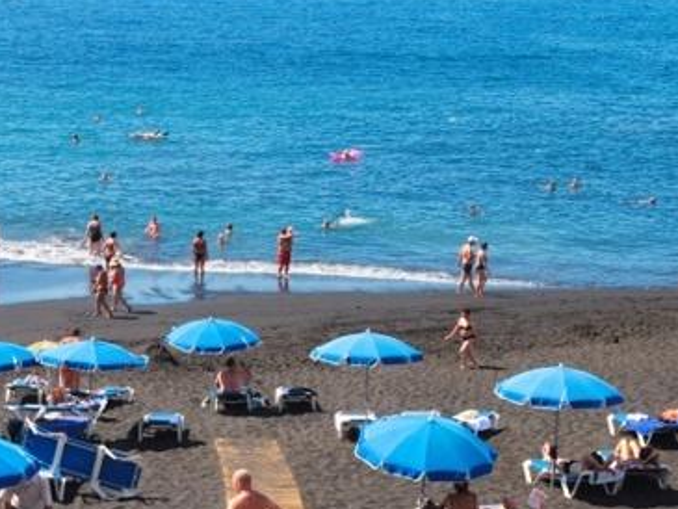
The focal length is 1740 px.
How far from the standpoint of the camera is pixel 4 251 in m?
39.0

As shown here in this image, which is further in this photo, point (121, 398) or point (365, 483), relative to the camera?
point (121, 398)

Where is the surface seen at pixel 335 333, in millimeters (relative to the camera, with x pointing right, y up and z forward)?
(-68, -1350, 29768)

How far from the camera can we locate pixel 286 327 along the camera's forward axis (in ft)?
100

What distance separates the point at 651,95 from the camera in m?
69.1

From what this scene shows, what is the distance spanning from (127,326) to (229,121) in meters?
30.2

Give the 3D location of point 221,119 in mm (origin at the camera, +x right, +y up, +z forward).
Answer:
(-4081, 4696, 60488)

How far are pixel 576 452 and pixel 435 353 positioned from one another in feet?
22.7

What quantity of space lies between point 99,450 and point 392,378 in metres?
8.29

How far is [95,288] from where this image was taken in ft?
103

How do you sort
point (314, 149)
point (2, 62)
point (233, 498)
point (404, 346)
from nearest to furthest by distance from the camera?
point (233, 498) → point (404, 346) → point (314, 149) → point (2, 62)

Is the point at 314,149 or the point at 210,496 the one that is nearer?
the point at 210,496

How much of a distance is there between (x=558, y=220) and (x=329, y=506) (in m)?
27.3

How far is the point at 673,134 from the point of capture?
59.1 meters

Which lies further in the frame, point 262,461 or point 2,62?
point 2,62

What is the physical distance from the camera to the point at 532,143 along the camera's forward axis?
56.9 m

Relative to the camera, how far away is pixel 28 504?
15.3m

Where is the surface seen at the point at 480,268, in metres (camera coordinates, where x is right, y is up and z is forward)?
(2.79, -0.28, 34.82)

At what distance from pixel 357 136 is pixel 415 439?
40800 millimetres

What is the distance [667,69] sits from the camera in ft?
255

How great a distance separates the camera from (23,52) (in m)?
79.0

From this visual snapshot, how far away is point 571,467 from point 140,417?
6.09 meters

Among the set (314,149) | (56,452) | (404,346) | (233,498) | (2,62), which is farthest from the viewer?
(2,62)
